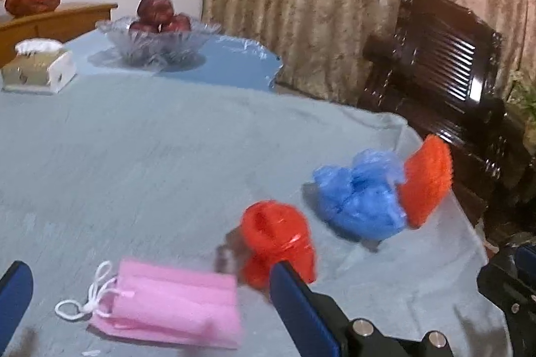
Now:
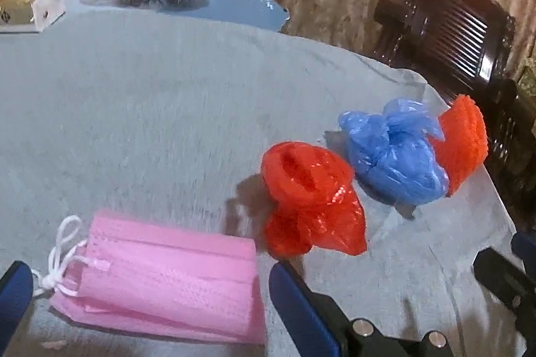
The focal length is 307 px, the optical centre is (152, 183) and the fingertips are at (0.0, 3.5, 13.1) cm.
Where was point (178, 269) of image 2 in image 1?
[182, 296]
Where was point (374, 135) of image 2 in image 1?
[339, 187]
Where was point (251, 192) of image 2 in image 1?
[236, 239]
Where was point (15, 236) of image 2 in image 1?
[53, 280]
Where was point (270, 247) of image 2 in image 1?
[248, 280]
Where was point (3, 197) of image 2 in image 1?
[38, 247]
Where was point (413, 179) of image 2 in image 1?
[373, 220]
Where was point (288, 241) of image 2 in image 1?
[262, 276]
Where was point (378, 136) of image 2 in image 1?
[342, 187]
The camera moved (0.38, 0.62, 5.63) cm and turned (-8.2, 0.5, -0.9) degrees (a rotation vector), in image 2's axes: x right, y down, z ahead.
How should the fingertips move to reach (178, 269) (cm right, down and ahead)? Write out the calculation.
Match in image 1: (182, 296)
Lens distortion: too large to triangulate
Depth by eye ≈ 11.4 cm
Right of the camera = (x - centre x) * depth / focal length = (178 - 152) * 11.4 / 307 = 1.0 cm
Down from the camera = (y - centre y) * depth / focal length = (269 - 183) * 11.4 / 307 = 3.2 cm
From the fingertips = (right, down, depth) - fingertips = (1.0, 3.2, 11.4) - (0.0, 3.5, 13.1) = (1.0, -0.3, -1.7) cm
Between the fingers? yes
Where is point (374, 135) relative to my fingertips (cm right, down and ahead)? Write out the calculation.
Match in image 1: (339, 187)
Lens distortion: too large to triangulate
Depth by eye ≈ 17.8 cm
Right of the camera ≈ 16.2 cm
Down from the camera ≈ -3.5 cm
From the fingertips = (right, down, depth) - fingertips = (16.2, -3.5, 17.8) - (0.0, 3.5, 13.1) = (16.2, -7.0, 4.7) cm
Between the fingers? no
